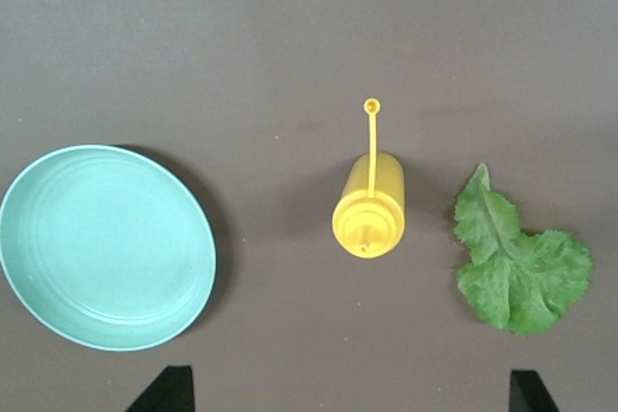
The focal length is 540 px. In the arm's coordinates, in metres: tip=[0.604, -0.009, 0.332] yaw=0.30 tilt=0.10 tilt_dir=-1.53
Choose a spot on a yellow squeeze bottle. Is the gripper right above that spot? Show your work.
Yellow squeeze bottle: at (368, 217)
Going straight down, the gripper lands at: (378, 221)
Gap right in the picture ≈ -0.007 m
Gap up in the picture ≈ 0.002 m
Picture right, in the arm's axes = (cos(yaw), sin(yaw)) = (cos(0.30), sin(0.30)) = (0.955, 0.296)
Picture up, in the arm's axes = (-sin(yaw), cos(yaw)) = (-0.296, 0.955)
Move = gap right * picture right + gap up * picture up = -0.007 * (0.955, 0.296) + 0.002 * (-0.296, 0.955) = (-0.007, 0.000) m
New position = tip + move = (0.604, -0.009) + (-0.007, 0.000) = (0.597, -0.009) m
Distance to move = sqrt((-0.007)^2 + 0.000^2) = 0.007 m
Lined up (within 0.02 m)? 0.007 < 0.02, so yes
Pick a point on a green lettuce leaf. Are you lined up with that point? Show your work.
Green lettuce leaf: at (522, 280)
Going straight down, the gripper lands at: (378, 221)
Gap right in the picture ≈ 0.126 m
Gap up in the picture ≈ -0.099 m
Picture right, in the arm's axes = (cos(yaw), sin(yaw)) = (cos(0.30), sin(0.30)) = (0.955, 0.296)
Picture up, in the arm's axes = (-sin(yaw), cos(yaw)) = (-0.296, 0.955)
Move = gap right * picture right + gap up * picture up = 0.126 * (0.955, 0.296) + (-0.099) * (-0.296, 0.955) = (0.150, -0.057) m
New position = tip + move = (0.604, -0.009) + (0.150, -0.057) = (0.754, -0.066) m
Distance to move = sqrt(0.150^2 + (-0.057)^2) = 0.160 m
Lined up (within 0.02 m)? 0.160 >= 0.02, so no
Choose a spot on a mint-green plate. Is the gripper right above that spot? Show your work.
Mint-green plate: at (107, 245)
Going straight down, the gripper lands at: (378, 221)
Gap right in the picture ≈ -0.261 m
Gap up in the picture ≈ -0.063 m
Picture right, in the arm's axes = (cos(yaw), sin(yaw)) = (cos(0.30), sin(0.30)) = (0.955, 0.296)
Picture up, in the arm's axes = (-sin(yaw), cos(yaw)) = (-0.296, 0.955)
Move = gap right * picture right + gap up * picture up = -0.261 * (0.955, 0.296) + (-0.063) * (-0.296, 0.955) = (-0.231, -0.137) m
New position = tip + move = (0.604, -0.009) + (-0.231, -0.137) = (0.373, -0.146) m
Distance to move = sqrt((-0.231)^2 + (-0.137)^2) = 0.269 m
Lined up (within 0.02 m)? 0.269 >= 0.02, so no
